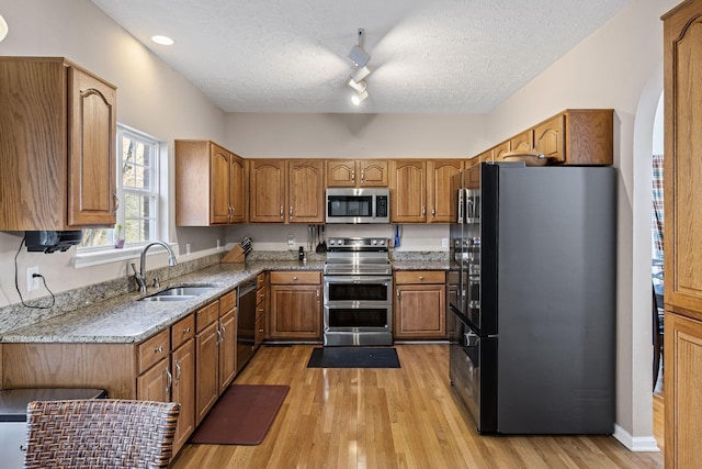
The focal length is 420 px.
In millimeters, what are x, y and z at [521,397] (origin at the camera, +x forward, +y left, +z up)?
(2684, -1079, -1027)

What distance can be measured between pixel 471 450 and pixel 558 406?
64 cm

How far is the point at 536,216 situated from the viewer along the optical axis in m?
2.67

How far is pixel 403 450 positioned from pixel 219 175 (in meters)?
2.93

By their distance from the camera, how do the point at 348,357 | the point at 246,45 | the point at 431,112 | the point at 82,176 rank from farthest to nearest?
the point at 431,112
the point at 348,357
the point at 246,45
the point at 82,176

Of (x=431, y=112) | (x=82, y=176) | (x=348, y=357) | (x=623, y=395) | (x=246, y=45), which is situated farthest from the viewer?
(x=431, y=112)

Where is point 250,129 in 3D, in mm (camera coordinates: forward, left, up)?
(5270, 1247, 1308)

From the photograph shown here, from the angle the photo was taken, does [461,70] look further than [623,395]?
Yes

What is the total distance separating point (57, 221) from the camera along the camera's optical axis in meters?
1.90

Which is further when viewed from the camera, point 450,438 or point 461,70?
point 461,70

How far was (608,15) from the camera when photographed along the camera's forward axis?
273 centimetres

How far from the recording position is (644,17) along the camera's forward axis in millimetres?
2447

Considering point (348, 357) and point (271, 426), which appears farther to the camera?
point (348, 357)

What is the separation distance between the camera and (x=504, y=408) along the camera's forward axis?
106 inches

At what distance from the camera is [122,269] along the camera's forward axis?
2.96 m

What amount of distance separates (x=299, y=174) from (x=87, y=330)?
3.29 m

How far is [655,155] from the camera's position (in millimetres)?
4691

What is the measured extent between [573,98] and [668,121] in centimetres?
176

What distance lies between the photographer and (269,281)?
15.2ft

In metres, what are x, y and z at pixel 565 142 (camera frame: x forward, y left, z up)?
(2.72, -1.37, 0.59)

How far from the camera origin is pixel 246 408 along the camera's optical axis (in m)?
3.09

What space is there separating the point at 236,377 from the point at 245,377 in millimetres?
81

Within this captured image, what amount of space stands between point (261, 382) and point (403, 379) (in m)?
1.21
